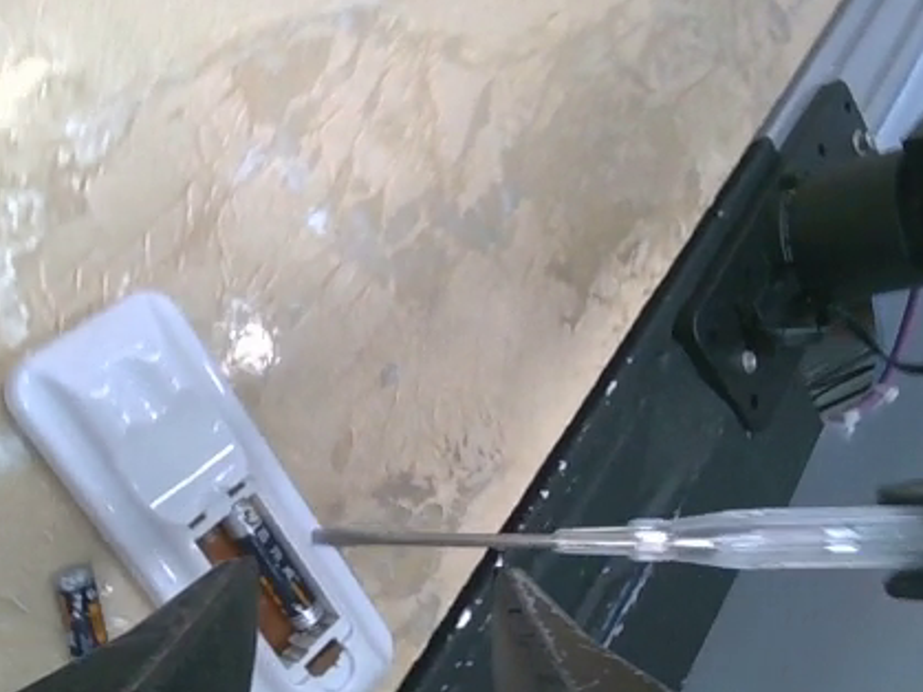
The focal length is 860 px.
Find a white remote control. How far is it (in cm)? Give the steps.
Pixel: (175, 474)
Edges: (137, 579), (281, 466)
Span in pixels = sqrt((281 - 137)^2 + (579 - 466)^2) = 183 px
Physical span ≈ 4.8 cm
Depth = focal length * physical span / span in pixels = 860 * 4.8 / 183 = 22.6 cm
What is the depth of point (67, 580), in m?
0.214
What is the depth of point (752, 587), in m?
0.388
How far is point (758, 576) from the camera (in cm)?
39.2
